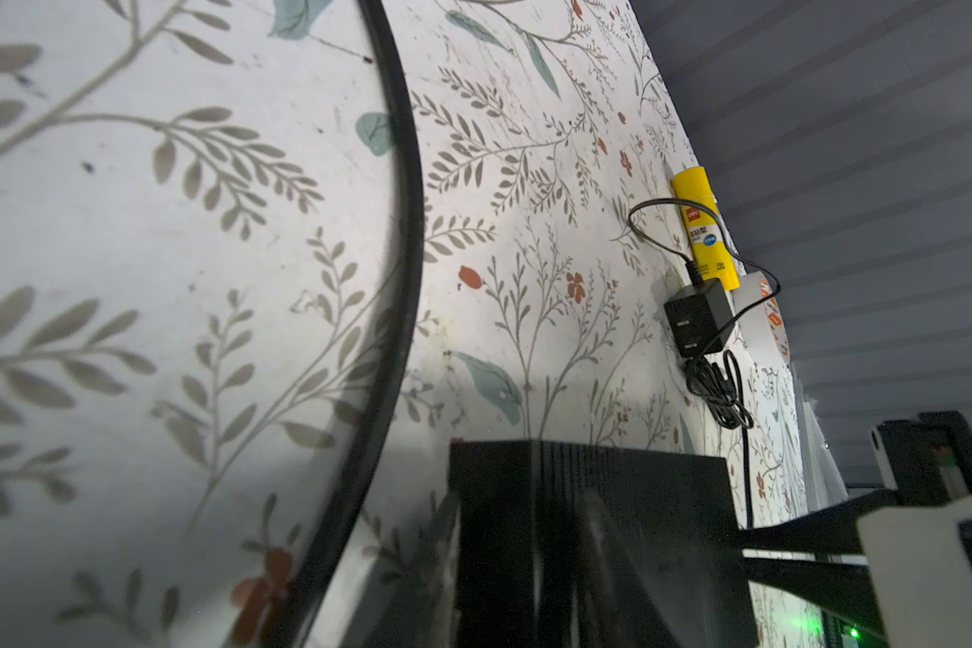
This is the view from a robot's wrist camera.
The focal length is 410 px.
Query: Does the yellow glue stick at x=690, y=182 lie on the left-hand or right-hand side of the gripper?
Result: right
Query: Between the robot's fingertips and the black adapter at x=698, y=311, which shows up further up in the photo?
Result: the black adapter at x=698, y=311
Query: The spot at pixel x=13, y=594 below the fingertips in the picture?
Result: yes
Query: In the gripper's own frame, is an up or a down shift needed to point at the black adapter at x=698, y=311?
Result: down
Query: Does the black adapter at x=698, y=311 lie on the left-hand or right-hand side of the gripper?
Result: right
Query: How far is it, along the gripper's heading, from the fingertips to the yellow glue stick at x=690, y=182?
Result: 26.6 centimeters
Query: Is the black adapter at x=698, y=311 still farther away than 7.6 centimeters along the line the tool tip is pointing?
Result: yes
